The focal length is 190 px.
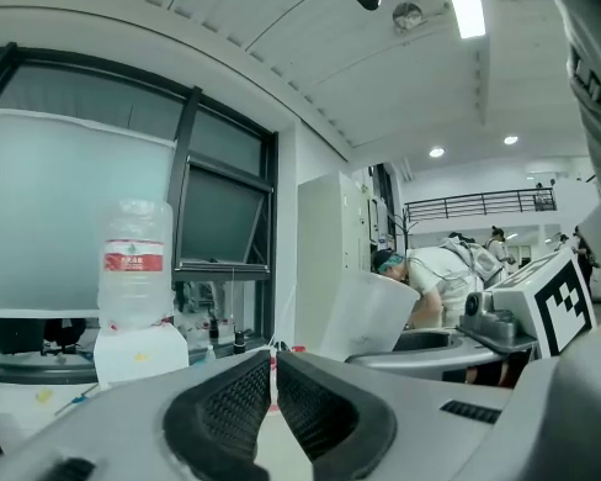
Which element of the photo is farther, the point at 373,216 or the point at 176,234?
the point at 373,216

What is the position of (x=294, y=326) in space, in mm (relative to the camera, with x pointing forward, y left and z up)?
(1411, 33, -693)

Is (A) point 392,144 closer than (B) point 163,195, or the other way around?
(B) point 163,195

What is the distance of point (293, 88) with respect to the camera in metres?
1.659

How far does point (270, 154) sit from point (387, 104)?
4.783 ft

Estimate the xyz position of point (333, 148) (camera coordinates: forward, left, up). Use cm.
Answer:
(236.2, -44.5, 120.5)

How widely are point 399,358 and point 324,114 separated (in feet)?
8.259

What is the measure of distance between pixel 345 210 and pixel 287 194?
57.1 cm

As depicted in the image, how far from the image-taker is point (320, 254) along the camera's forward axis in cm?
137.8

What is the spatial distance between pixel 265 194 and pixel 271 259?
630 millimetres

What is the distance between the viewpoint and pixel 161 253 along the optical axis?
516 millimetres

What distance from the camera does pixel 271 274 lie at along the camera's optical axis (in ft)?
5.327

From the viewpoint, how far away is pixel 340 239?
1.299 meters

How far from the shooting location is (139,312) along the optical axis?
1.410ft

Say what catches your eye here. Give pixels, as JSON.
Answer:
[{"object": "lit ceiling strip", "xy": [466, 8]}]

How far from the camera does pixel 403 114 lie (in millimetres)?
1934

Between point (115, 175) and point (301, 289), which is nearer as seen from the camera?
point (115, 175)

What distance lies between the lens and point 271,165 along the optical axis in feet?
6.048
